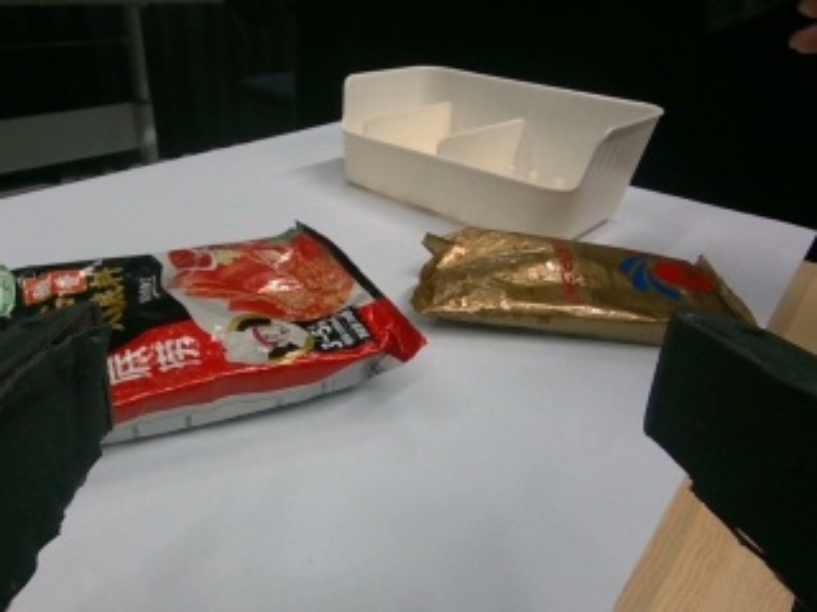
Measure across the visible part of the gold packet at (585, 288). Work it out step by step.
Actual size: about 18.7 cm
Edge pixels: (420, 269), (747, 307)
Size in pixels = sqrt((747 - 420)^2 + (307 - 269)^2) = 329 px
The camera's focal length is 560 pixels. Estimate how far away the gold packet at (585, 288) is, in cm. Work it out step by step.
Distance = focal length * actual size / size in pixels = 560 * 18.7 / 329 = 31.8 cm
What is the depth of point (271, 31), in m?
1.991
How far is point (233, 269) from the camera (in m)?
0.300
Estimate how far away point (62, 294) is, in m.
0.297
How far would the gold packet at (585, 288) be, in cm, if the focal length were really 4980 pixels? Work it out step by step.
Distance = focal length * actual size / size in pixels = 4980 * 18.7 / 329 = 283.1 cm
